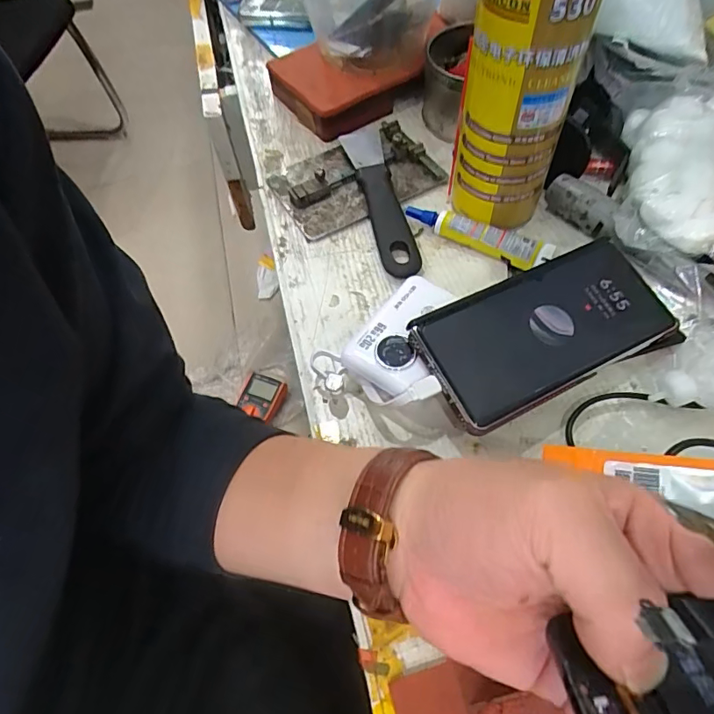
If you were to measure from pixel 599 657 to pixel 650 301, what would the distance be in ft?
0.798

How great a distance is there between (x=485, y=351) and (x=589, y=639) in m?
0.178

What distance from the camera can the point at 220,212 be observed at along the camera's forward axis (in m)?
1.488

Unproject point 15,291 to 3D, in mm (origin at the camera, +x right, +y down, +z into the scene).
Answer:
(-119, -23, 178)

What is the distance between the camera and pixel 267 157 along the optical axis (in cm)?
45.9

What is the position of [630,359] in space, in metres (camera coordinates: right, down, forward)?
(0.172, 0.001, 0.321)

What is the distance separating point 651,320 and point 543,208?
0.137 metres

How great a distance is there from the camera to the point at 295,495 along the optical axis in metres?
0.231

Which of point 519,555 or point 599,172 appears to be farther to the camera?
point 599,172

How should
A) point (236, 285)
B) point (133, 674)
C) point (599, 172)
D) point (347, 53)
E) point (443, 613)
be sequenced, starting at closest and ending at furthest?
point (443, 613) → point (133, 674) → point (599, 172) → point (347, 53) → point (236, 285)

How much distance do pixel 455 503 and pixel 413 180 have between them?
31.3cm

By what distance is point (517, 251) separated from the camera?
1.193 feet

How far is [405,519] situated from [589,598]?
6.2 centimetres

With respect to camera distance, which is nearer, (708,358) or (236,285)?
(708,358)

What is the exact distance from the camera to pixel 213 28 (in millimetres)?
639

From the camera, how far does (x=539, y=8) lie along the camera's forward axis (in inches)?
9.85

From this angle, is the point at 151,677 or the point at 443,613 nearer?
the point at 443,613

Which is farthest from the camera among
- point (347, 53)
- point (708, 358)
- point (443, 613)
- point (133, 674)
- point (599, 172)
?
point (347, 53)

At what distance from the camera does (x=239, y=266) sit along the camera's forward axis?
4.673ft

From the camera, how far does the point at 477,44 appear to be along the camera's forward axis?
309mm

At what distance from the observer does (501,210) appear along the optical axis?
373mm

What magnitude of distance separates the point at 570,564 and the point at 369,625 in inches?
5.83

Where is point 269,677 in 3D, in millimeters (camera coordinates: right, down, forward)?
(-61, 224, 357)
